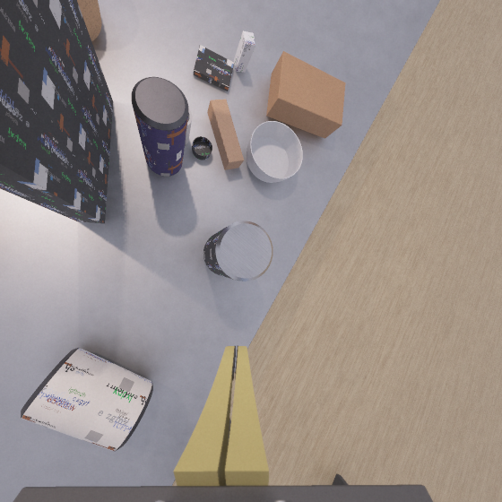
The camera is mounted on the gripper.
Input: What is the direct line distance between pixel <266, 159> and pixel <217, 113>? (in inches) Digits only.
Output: 4
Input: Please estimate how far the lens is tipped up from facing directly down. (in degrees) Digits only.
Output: 20
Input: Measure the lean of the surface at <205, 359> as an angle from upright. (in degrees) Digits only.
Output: 90
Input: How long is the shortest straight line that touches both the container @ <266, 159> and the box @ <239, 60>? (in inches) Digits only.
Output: 4
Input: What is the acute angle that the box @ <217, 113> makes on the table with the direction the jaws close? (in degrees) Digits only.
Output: 73
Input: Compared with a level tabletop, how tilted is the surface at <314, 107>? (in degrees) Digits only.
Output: 1
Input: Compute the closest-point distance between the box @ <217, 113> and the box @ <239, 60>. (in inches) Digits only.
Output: 3
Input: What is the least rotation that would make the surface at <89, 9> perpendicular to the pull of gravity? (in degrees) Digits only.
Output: 87
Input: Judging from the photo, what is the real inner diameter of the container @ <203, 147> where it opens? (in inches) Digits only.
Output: 1
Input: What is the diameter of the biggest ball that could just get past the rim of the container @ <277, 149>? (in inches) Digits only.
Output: 4
